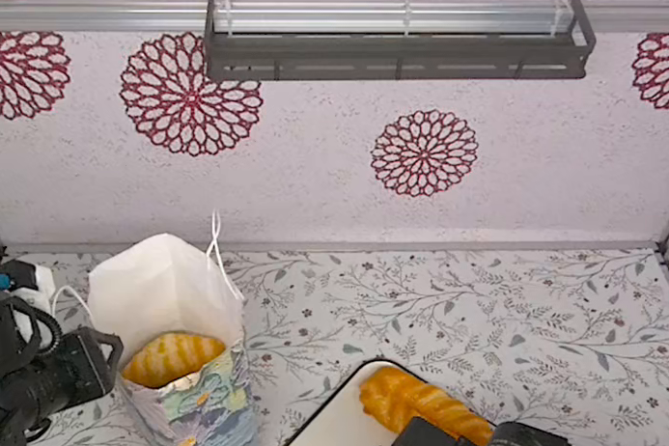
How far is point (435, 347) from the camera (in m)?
1.111
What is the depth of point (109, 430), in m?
1.020
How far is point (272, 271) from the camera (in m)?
1.217
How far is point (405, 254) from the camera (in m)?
1.236
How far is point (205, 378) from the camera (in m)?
0.773
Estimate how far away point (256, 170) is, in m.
1.164
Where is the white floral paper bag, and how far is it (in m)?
(181, 337), 0.945 m
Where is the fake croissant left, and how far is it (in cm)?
(165, 354), 93.4 cm
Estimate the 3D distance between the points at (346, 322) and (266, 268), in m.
0.174
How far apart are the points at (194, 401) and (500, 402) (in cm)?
48.4
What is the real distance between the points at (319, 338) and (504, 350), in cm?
28.7
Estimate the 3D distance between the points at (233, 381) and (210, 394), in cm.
3.1
